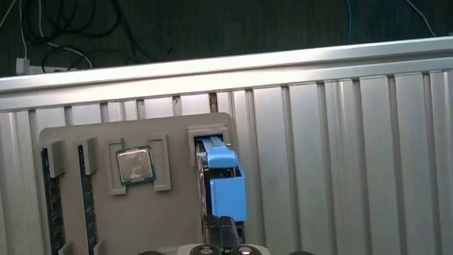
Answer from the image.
Input: Judging by the photo, is the processor chip more to the left or more to the right than the disk?
Output: left
Input: In camera terms, the target is the processor chip @ column 135, row 167: what left/right, up/down and forward/back move should the grey holder @ column 178, row 140 make to get there? Answer in centimeters.
Output: 4.3 cm to the left, 2.6 cm down, 1.3 cm back
Input: What is the depth of the processor chip relative to the disk, as seen from the camera: closer or farther?
Output: farther
Input: is the processor chip less than 2 cm across
(yes/no)
Output: no
